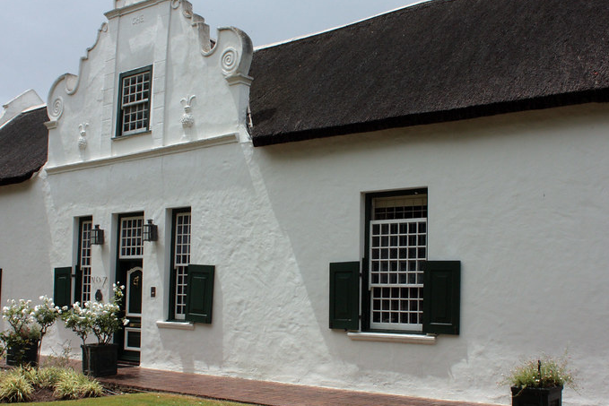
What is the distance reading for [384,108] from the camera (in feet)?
35.4

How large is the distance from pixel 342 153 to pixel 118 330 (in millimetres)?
6207

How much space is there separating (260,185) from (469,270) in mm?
4199

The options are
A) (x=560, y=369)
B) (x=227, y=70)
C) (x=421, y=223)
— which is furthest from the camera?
(x=227, y=70)

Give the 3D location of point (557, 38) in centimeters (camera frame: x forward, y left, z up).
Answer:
(999, -350, 227)

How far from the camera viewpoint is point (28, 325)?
14988 mm

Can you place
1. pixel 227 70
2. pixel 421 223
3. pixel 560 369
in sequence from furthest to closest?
pixel 227 70, pixel 421 223, pixel 560 369

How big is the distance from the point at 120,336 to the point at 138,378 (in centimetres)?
258

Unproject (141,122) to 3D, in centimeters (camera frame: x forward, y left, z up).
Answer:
(1497, 332, 164)

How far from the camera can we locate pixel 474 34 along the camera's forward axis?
11.3 meters

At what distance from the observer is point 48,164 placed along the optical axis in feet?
54.5

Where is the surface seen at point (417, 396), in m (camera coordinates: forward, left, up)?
(10.27, -1.62, -2.78)

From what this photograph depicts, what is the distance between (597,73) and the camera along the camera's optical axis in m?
8.91

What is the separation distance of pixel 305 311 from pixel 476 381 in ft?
10.2

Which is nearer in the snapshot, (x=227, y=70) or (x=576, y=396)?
(x=576, y=396)

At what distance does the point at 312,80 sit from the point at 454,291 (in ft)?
16.1

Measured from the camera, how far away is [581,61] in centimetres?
929

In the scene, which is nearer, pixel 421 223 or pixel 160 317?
pixel 421 223

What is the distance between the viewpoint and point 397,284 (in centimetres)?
1087

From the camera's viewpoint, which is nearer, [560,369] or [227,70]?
[560,369]

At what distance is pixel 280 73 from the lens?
1404 cm

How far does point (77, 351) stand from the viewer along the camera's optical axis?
1536cm

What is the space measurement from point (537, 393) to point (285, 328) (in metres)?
5.13
